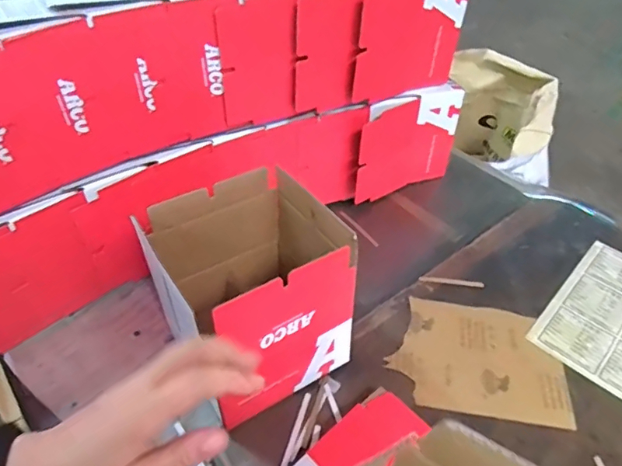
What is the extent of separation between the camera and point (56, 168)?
586mm

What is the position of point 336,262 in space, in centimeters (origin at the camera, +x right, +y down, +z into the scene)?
(2.5, 3.0, 50.3)

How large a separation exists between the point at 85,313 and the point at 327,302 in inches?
14.55

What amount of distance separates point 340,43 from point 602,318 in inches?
20.79

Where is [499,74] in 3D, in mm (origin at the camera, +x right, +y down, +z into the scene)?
(523, -441, 1393)

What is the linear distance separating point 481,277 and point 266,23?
0.470 metres

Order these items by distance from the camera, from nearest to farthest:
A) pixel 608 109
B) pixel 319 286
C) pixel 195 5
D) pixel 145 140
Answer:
pixel 319 286
pixel 195 5
pixel 145 140
pixel 608 109

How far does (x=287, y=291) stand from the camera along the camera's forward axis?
494 mm

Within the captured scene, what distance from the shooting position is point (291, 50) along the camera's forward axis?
0.644 meters

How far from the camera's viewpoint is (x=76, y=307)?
2.276ft

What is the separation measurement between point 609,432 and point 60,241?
0.701 m

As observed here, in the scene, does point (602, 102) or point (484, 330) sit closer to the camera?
point (484, 330)

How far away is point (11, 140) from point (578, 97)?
2.520 metres

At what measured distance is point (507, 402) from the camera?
62.1 cm

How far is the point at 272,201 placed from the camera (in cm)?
65.1

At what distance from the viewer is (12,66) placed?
0.505 m

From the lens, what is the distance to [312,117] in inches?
29.01

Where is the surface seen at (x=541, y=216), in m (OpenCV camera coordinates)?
(0.393, -0.028, 0.856)

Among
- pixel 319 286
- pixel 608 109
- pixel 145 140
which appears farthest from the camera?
pixel 608 109

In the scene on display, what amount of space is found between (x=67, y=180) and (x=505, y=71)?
3.934 feet

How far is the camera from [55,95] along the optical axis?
1.771 ft

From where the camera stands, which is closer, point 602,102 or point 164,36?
point 164,36
